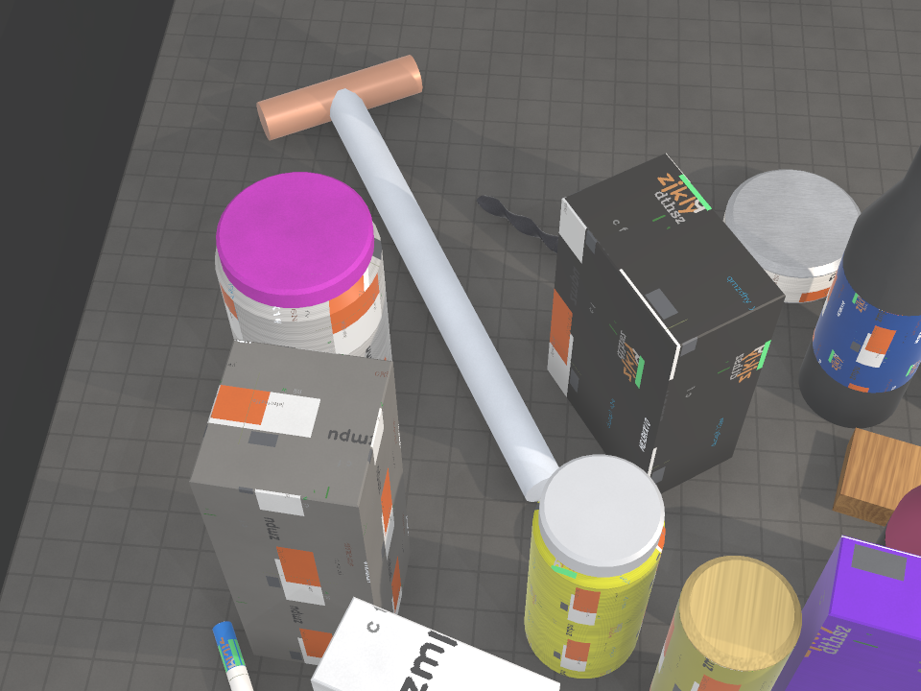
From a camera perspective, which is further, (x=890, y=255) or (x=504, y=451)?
(x=504, y=451)

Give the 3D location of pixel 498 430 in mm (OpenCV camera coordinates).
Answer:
(21, 48, 762)

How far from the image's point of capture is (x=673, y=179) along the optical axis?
0.679 meters

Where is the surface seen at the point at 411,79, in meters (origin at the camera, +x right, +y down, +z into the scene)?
(-0.034, -0.181, 0.913)

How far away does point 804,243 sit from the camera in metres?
0.815

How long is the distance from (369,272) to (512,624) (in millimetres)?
203

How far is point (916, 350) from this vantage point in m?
0.720

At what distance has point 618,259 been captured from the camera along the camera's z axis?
0.652 metres

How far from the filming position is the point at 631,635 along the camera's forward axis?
0.669 m

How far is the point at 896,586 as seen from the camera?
0.554 metres

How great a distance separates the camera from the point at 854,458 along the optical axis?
29.52 inches

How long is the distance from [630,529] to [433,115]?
0.417 meters

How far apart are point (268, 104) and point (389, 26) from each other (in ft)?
0.424

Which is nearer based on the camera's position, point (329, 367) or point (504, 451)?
point (329, 367)

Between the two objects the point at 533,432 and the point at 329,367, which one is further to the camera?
the point at 533,432

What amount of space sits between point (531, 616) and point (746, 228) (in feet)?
0.946

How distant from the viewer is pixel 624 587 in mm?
603
